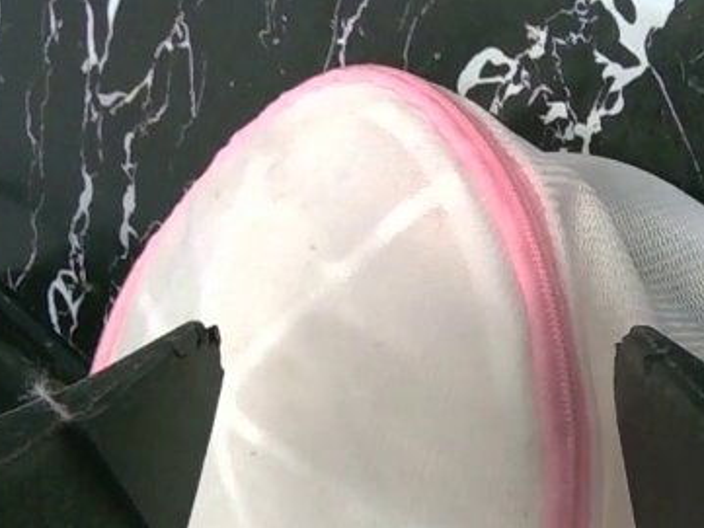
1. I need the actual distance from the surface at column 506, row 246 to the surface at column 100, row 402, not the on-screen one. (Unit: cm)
7.5
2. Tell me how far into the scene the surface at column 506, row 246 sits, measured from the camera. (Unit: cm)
15.0
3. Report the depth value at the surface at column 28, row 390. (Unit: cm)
28.4
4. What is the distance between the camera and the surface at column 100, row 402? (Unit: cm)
10.6
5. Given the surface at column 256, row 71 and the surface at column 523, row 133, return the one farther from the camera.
surface at column 256, row 71
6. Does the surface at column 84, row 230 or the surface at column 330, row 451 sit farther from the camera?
surface at column 84, row 230
